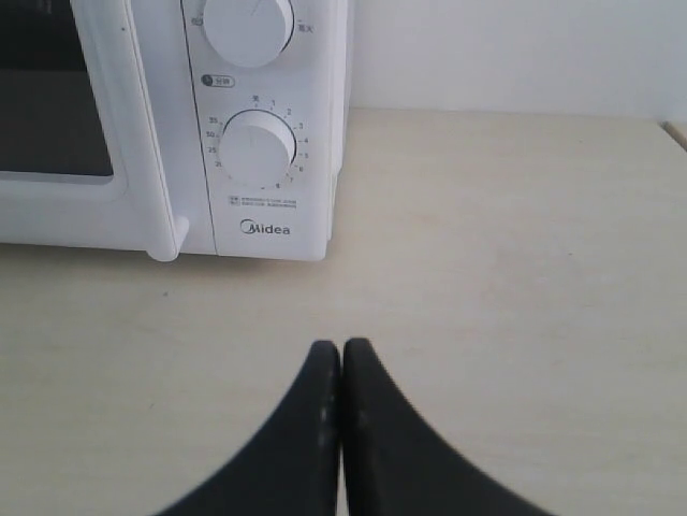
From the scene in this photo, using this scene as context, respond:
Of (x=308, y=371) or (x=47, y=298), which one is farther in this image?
(x=47, y=298)

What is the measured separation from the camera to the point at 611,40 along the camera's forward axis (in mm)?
613

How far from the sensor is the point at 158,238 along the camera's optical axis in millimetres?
355

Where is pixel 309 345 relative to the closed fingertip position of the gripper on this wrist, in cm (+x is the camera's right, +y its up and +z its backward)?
(-2.1, -4.2, -23.3)

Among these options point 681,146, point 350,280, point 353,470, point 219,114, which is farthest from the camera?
point 681,146

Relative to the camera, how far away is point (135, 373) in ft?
1.083

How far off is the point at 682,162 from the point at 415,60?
1.047ft

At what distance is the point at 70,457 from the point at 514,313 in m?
0.294

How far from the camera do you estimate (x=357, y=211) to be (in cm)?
48.9

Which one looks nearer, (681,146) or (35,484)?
(35,484)

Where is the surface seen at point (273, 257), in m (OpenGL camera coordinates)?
(-0.051, -0.017, -0.396)

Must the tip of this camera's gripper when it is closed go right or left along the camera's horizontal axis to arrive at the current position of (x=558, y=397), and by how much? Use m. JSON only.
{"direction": "right", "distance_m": 0.133}

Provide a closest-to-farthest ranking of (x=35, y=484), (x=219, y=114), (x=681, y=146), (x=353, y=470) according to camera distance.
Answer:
(x=353, y=470) → (x=35, y=484) → (x=219, y=114) → (x=681, y=146)

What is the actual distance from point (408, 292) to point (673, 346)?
18.1 centimetres

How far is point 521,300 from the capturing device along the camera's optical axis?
396 mm

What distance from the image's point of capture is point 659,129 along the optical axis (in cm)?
66.2

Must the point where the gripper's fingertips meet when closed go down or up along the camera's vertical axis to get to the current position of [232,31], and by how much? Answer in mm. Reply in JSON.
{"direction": "up", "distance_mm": 140}

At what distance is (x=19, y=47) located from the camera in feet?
1.040

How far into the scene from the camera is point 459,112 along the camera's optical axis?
68.7cm

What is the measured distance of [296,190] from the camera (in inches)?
14.13

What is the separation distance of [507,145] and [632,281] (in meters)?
0.243

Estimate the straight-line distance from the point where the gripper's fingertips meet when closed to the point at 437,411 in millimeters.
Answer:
215

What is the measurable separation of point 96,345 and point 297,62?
0.221m

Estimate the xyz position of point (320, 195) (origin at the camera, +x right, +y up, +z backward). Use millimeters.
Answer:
(-15, 28, -366)

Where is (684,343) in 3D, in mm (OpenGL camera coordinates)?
(234, -74, -365)

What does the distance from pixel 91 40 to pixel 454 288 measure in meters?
0.289
